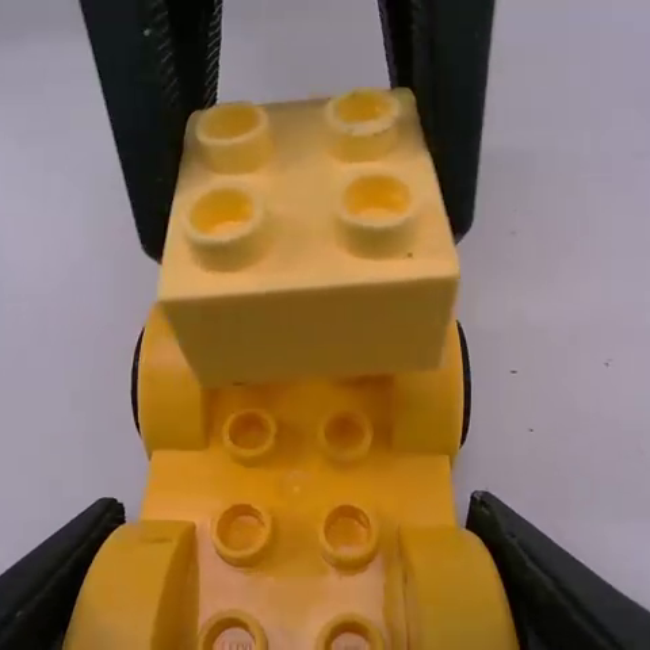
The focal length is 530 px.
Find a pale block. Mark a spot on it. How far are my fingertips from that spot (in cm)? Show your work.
Where the fingertips would meet: at (292, 526), depth ≈ 9.5 cm
Pale block: at (308, 318), depth ≈ 6.0 cm
Forward = object depth − fingertip depth = 6.0 − 9.5 = -3.5 cm
Right of the fingertips ≈ 0.1 cm
Down from the fingertips ≈ -3.6 cm
Total distance = √(forward² + right² + down²) = √((-3.5)² + 0.1² + (-3.6)²) = 5.0 cm
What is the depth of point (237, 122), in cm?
7.0
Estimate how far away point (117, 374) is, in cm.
12.9
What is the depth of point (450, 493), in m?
0.079
